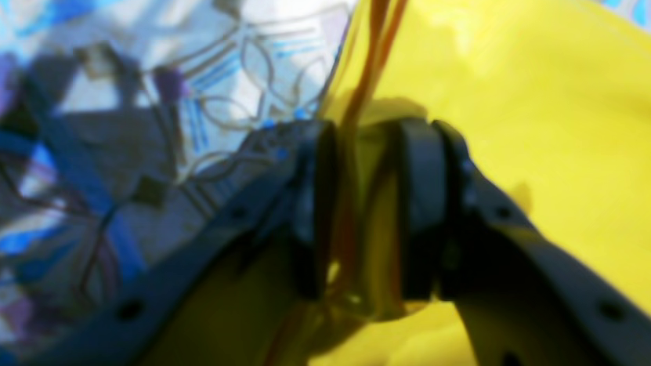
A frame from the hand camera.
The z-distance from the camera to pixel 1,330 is 118 mm.
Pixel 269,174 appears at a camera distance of 98 mm.
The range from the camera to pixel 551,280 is 64 mm.
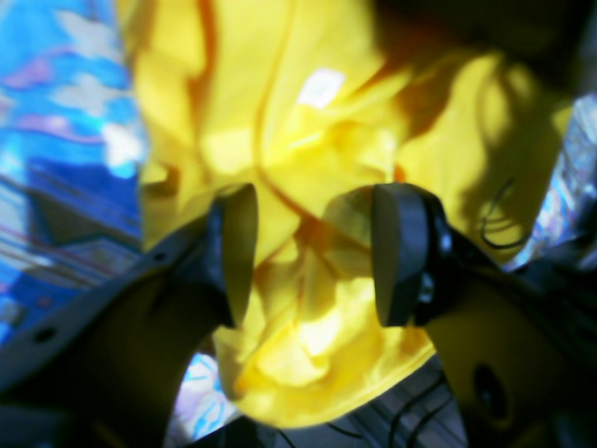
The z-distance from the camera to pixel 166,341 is 79 mm.
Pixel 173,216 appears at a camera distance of 125 mm.
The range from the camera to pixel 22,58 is 109 mm.
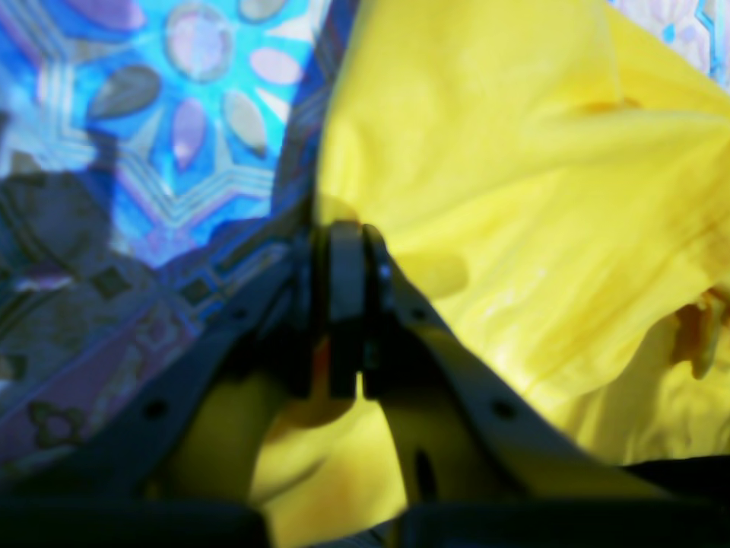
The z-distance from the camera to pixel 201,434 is 63 mm.
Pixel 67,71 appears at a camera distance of 91 mm.
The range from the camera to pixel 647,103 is 185 mm.
